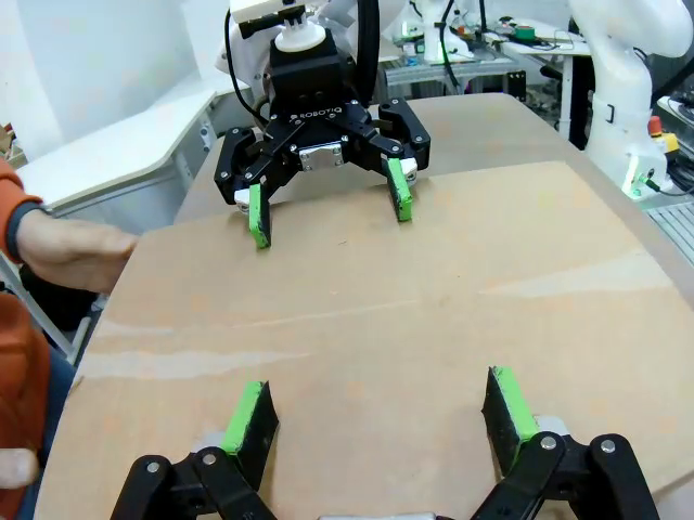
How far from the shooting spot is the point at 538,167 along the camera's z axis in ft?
0.922

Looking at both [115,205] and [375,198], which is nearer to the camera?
[375,198]

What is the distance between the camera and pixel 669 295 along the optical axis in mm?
155

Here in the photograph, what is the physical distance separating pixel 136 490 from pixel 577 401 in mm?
152

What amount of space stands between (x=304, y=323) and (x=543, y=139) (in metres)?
0.515

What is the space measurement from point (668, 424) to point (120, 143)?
115.1 centimetres

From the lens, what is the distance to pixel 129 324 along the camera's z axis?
208 millimetres

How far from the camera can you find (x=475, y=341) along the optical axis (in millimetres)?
162

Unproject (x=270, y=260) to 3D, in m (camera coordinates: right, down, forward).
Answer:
(-0.048, -0.003, 0.244)

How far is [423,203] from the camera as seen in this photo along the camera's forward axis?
266 mm

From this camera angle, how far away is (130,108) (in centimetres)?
167.5

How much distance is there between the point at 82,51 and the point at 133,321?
1805 millimetres

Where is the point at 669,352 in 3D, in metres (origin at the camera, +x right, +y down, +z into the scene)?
(0.146, 0.039, 0.132)

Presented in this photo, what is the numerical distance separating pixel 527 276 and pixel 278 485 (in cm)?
15.5

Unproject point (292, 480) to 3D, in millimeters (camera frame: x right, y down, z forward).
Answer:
(-19, 76, 125)

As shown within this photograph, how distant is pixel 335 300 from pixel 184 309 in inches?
3.43

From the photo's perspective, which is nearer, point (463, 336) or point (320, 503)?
point (320, 503)

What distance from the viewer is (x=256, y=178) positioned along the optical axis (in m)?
0.258

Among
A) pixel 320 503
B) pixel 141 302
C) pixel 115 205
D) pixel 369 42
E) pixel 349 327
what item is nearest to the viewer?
pixel 320 503

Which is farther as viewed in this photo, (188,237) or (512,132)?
(512,132)

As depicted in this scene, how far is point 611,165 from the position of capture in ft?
1.911

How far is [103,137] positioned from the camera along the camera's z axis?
1024 millimetres

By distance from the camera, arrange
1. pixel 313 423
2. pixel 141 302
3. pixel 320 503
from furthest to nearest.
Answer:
pixel 141 302 > pixel 313 423 > pixel 320 503
